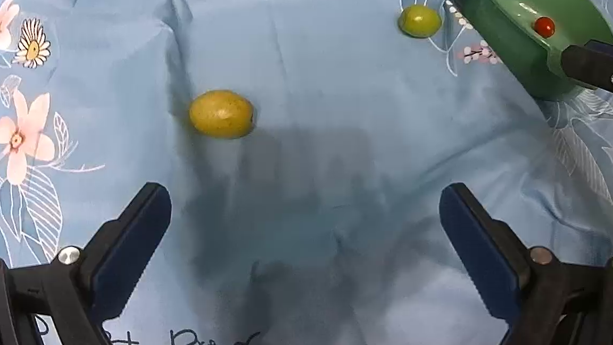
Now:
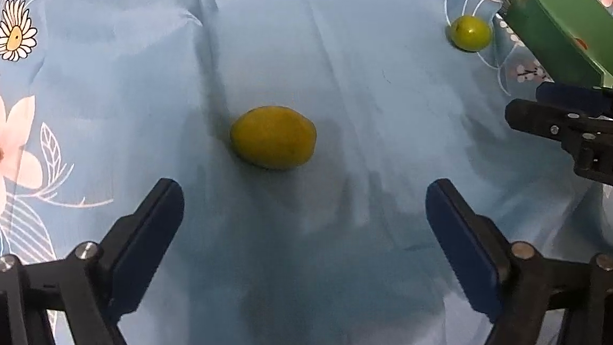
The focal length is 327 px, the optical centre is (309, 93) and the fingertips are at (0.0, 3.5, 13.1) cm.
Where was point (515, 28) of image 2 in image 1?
[467, 12]
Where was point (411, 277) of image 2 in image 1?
[337, 230]
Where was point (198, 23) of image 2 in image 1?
[170, 30]
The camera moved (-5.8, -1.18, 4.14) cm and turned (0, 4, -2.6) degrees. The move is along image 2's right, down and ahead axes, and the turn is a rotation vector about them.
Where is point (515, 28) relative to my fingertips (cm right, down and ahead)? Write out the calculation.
Match in image 1: (467, 12)
Lens distortion: too large to triangulate
Depth: about 26.9 cm
Right of the camera: about 20.2 cm
Down from the camera: about -6.4 cm
From the fingertips = (right, down, depth) - fingertips = (20.2, -6.4, 26.9) - (0.0, 3.5, 13.1) = (20.2, -9.9, 13.8) cm
Between the fingers? no
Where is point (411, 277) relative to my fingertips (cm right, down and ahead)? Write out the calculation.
Match in image 1: (337, 230)
Lens distortion: too large to triangulate
Depth: about 14.9 cm
Right of the camera: about 5.5 cm
Down from the camera: about 9.9 cm
From the fingertips = (right, down, depth) - fingertips = (5.5, 9.9, 14.9) - (0.0, 3.5, 13.1) = (5.5, 6.4, 1.8) cm
Between the fingers? no
